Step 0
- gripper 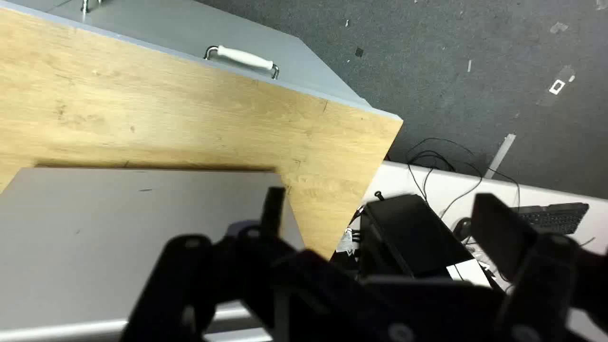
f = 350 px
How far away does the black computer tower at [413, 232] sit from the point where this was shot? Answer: roughly 28.0 in
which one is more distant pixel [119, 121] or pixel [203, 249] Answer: pixel [119, 121]
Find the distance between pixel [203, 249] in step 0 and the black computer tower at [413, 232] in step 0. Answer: roughly 26.1 in
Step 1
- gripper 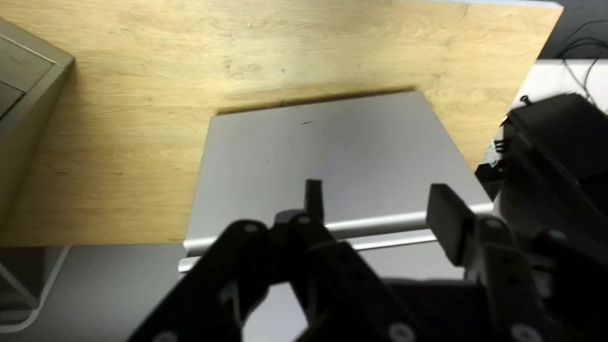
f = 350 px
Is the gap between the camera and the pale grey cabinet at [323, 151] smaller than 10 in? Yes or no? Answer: no
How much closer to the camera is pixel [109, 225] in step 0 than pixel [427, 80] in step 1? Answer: 6.9 in
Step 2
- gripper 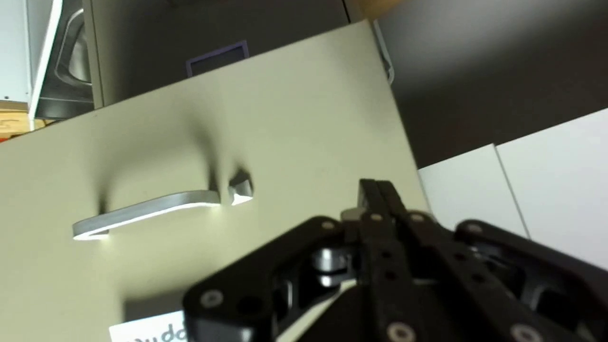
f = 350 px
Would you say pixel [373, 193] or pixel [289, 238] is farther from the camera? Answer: pixel [373, 193]
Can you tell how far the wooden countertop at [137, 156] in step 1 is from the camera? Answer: roughly 23.3 in
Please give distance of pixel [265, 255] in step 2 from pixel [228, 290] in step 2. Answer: roughly 0.7 in
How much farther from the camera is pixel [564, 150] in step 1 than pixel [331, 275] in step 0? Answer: 21.2 in
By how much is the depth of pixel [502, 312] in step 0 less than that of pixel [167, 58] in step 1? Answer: 16.4 in
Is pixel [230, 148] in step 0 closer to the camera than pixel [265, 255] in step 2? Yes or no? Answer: no
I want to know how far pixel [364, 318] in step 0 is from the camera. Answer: roughly 2.8 in
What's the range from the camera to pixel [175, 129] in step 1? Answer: roughly 22.2 in
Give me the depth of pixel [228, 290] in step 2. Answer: roughly 3.5 in
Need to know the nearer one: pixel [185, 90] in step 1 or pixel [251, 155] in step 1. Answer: pixel [251, 155] in step 1
